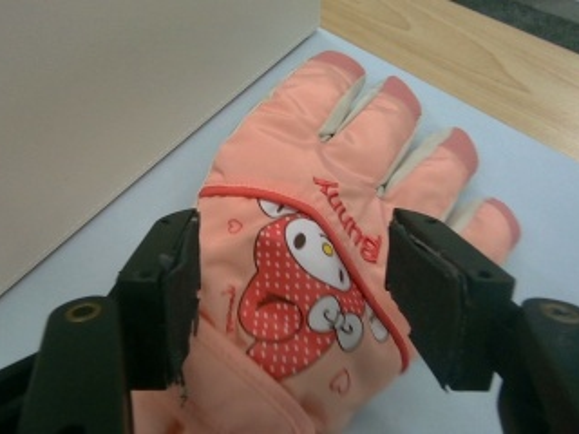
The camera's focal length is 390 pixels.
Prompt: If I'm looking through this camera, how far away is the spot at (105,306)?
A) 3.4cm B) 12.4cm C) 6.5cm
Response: C

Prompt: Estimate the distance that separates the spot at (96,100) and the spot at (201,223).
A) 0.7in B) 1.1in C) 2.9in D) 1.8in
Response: C

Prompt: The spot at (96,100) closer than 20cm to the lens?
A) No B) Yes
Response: B

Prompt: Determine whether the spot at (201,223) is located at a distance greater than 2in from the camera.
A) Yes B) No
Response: A

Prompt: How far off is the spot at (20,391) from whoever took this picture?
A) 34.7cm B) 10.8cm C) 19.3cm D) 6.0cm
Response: D

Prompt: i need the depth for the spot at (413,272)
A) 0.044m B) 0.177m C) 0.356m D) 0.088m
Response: D

